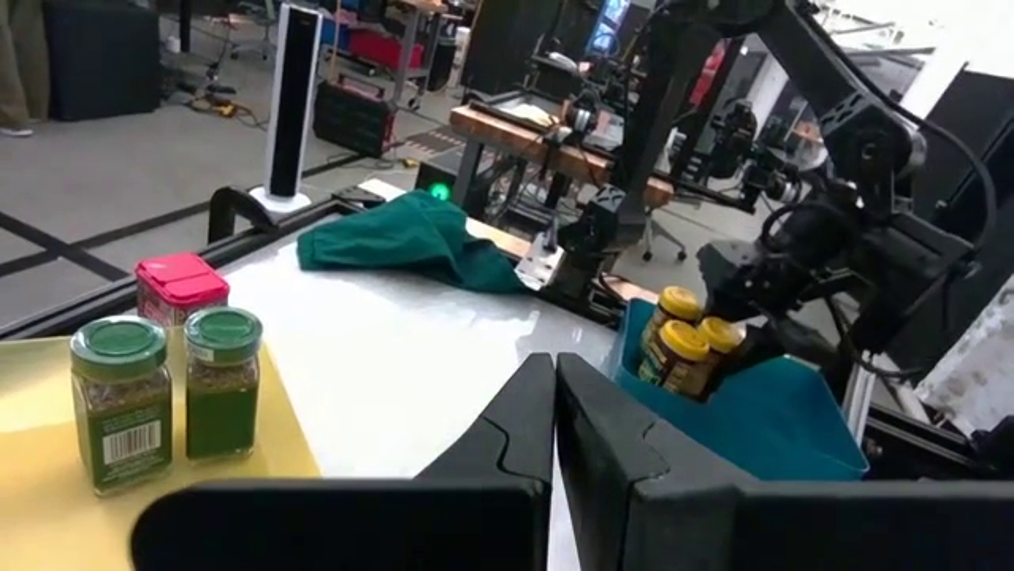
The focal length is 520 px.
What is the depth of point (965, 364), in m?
2.702
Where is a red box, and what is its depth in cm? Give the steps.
Pixel: (181, 287)
Opposite edges: (138, 293), (228, 285)
Apparent size = √((228 - 138)² + (293 - 285)²) = 90 px
Real size ≈ 6.9 cm
Distance from the camera = focal length · real size / apparent size = 520 · 6.9 / 90 = 39.9 cm
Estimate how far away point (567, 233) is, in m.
0.708
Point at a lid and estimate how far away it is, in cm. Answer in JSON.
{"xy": [118, 346], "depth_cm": 28.9}
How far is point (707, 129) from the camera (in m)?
2.000
